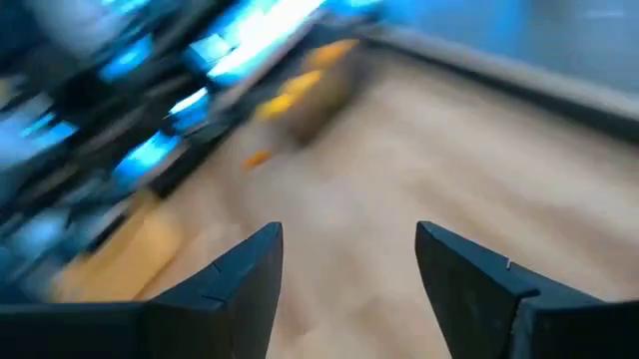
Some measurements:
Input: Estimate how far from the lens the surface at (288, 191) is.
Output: 47.0 centimetres
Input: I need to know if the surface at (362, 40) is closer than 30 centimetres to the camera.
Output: no
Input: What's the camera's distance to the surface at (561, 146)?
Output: 29.2 centimetres
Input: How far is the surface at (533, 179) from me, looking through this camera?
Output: 29.2 centimetres
